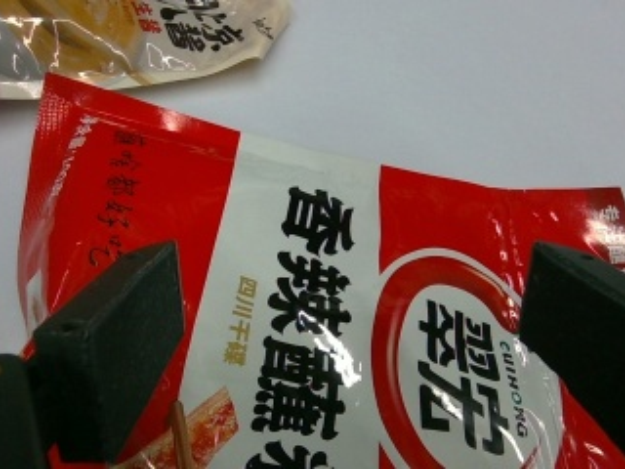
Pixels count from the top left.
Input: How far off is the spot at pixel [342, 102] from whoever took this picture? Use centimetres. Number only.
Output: 19.3
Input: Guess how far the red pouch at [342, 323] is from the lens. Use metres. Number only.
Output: 0.134
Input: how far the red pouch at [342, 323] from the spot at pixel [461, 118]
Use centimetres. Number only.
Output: 12.6
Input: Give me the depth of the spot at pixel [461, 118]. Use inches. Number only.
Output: 8.0
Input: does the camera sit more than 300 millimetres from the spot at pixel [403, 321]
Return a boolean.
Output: false
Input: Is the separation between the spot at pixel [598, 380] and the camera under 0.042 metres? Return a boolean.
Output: false
